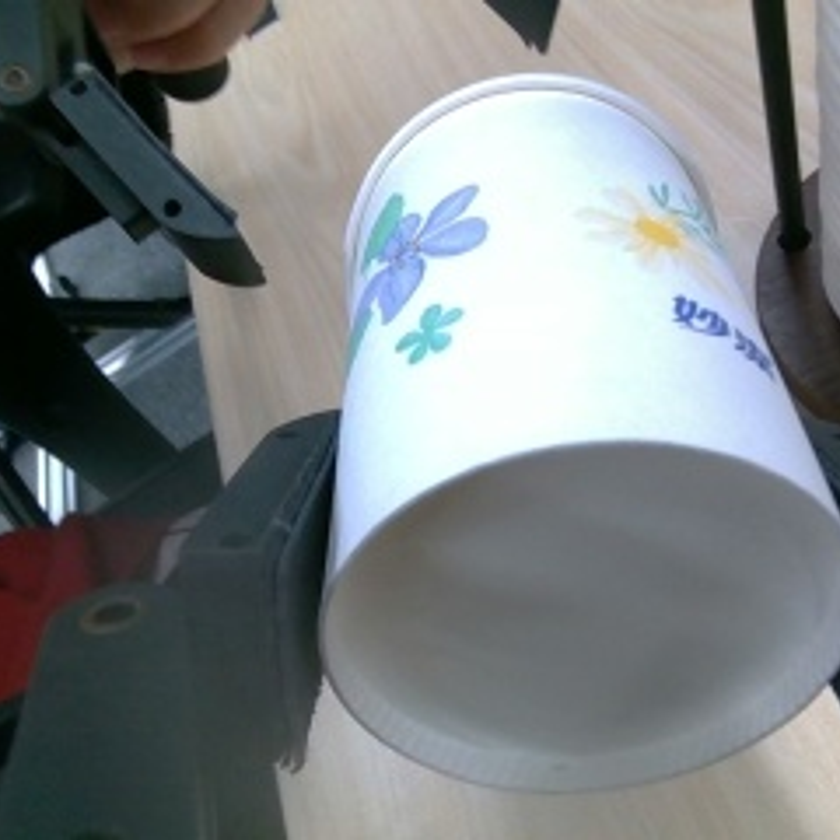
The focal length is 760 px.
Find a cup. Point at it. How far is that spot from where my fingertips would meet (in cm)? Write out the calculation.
Where the fingertips would meet: at (548, 463), depth ~ 11.2 cm
Cup: at (572, 474), depth ~ 5.7 cm
Forward = object depth - fingertip depth = 5.7 - 11.2 = -5.5 cm
Right of the fingertips ~ -0.3 cm
Down from the fingertips ~ -0.2 cm
Total distance = sqrt(forward**2 + right**2 + down**2) = sqrt((-5.5)**2 + (-0.3)**2 + (-0.2)**2) = 5.5 cm
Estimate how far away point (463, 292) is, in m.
0.073
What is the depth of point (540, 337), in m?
0.064
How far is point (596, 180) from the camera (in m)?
0.085
